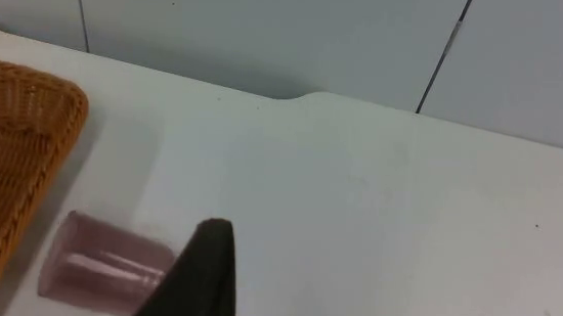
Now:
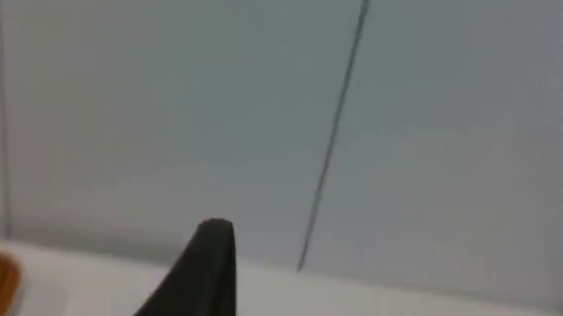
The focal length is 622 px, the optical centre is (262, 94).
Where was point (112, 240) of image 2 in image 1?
[190, 69]
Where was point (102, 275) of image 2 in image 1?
[178, 109]
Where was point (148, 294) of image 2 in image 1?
[228, 135]
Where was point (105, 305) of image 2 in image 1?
[181, 143]
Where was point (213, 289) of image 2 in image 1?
on the gripper
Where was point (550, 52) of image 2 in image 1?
out of view
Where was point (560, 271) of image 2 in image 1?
out of view
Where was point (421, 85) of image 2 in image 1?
out of view
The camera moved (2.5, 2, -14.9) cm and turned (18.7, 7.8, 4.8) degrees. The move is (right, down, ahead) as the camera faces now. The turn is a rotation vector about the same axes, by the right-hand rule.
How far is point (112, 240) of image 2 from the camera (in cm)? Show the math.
In image 1: (190, 69)
Lens distortion: small
Without the rotation = (190, 69) rotated by (-18.7, -7.8, -4.8) degrees = (103, 290)
Parallax in y = 290 - 240 = 50 px
Pixels from centre = 290 - 94 = 196 px
Depth = (focal length · move down - pixels from centre · move ahead) / parallax = (622 · 2 - 196 · (-14.9)) / 50 = (1244 - (-2920.4)) / 50 = 4164.4 / 50 = 83.3 cm
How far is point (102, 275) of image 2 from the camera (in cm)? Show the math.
In image 1: (178, 109)
Lens distortion: small
Without the rotation = (178, 109) rotated by (-18.7, -7.8, -4.8) degrees = (91, 337)
Parallax in y = 337 - 275 = 62 px
Pixels from centre = 337 - 94 = 243 px
Depth = (focal length · move down - pixels from centre · move ahead) / parallax = (622 · 2 - 243 · (-14.9)) / 62 = (1244 - (-3620.7)) / 62 = 4864.7 / 62 = 78.5 cm
